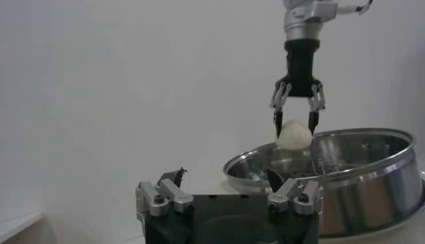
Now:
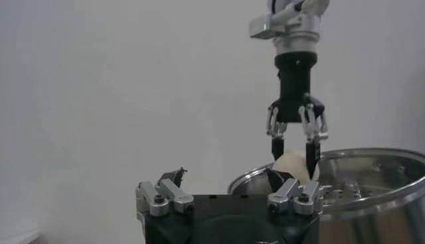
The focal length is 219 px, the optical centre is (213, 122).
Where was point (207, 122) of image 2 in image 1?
[203, 106]
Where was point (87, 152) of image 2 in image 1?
[85, 137]
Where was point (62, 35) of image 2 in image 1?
[54, 18]
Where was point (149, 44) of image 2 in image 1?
[144, 28]
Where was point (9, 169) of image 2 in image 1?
[8, 154]
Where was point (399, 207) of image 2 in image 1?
[379, 178]
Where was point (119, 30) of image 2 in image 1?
[113, 14]
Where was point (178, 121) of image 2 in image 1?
[175, 105]
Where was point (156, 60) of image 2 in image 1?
[151, 44]
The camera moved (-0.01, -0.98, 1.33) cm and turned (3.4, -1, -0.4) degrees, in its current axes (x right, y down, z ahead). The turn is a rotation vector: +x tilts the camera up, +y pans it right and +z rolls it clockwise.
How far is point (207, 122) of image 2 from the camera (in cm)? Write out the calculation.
In image 1: (203, 106)
Lens distortion: small
Without the rotation = (203, 106) rotated by (-3.4, 1, 0.4) degrees = (207, 119)
Disparity in y = 119 - 122 = -3 px, too small to triangulate
Depth by eye ≈ 70.1 cm
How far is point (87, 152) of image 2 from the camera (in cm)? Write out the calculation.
In image 1: (85, 137)
Lens distortion: small
Without the rotation = (85, 137) rotated by (-3.4, 1, 0.4) degrees = (89, 149)
Disparity in y = 149 - 152 = -3 px, too small to triangulate
Depth by eye ≈ 68.2 cm
